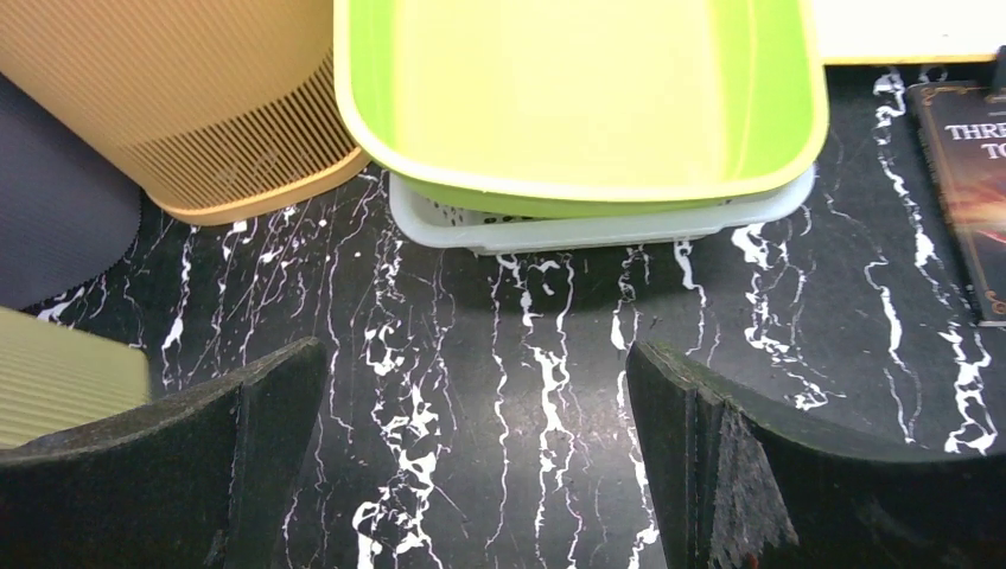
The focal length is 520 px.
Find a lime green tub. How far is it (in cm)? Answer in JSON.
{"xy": [556, 107], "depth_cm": 38.0}
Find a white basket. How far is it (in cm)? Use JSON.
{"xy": [438, 225], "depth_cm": 32.8}
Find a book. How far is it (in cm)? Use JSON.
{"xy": [959, 112], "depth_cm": 41.5}
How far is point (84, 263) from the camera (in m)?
0.45
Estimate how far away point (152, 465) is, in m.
0.07
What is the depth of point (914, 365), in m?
0.36
